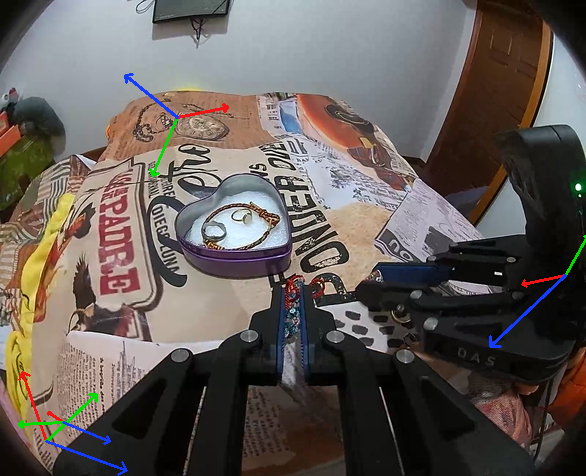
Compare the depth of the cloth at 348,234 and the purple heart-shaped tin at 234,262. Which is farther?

cloth

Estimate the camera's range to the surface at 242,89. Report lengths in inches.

43.1

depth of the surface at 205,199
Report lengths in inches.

7.7

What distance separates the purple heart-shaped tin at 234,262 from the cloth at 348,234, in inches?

4.0

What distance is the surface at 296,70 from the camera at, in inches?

43.0

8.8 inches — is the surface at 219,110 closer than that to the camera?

nope

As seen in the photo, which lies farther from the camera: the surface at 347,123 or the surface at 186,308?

surface at 347,123

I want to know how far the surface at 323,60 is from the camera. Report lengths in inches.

42.5

